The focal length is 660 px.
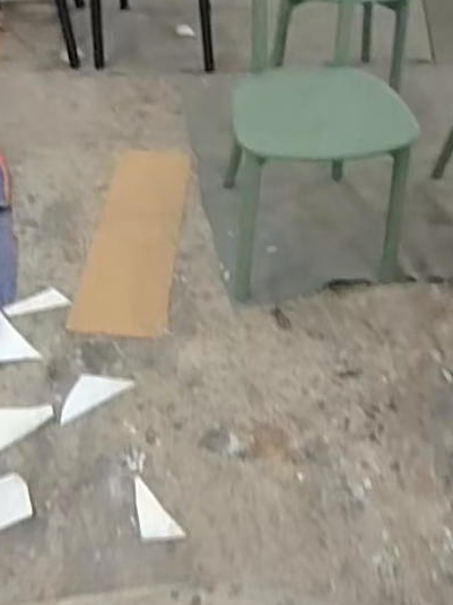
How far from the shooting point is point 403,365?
1.704 meters

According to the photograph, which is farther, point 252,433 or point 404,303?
point 404,303

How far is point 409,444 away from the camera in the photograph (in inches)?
61.19

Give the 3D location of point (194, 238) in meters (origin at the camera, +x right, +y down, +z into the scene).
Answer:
(-0.093, -0.188, 1.966)

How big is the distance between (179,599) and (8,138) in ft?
5.277

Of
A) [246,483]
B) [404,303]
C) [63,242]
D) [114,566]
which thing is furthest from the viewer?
[63,242]

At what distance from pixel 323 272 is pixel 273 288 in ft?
0.499

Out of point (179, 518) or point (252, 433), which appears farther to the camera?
point (252, 433)

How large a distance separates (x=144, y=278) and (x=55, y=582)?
2.826 feet

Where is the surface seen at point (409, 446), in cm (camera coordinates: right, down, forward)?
(43.2, 34.0, 155.1)

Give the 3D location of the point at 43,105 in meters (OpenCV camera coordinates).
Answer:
(-0.648, -0.699, 2.385)

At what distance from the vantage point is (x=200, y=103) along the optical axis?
236.5cm

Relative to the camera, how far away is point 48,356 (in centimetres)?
171.8

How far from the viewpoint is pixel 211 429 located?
5.231 feet

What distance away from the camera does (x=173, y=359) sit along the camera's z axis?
5.618 ft

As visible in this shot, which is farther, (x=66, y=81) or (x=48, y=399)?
(x=66, y=81)

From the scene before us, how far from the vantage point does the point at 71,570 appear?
1363 millimetres

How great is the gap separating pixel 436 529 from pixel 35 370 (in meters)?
1.022

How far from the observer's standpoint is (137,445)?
1.555m

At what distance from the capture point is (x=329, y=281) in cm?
188.3

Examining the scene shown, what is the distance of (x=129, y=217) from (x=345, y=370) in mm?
834

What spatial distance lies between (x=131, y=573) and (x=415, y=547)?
23.42 inches

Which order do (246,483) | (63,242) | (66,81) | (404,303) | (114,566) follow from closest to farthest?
(114,566) < (246,483) < (404,303) < (63,242) < (66,81)
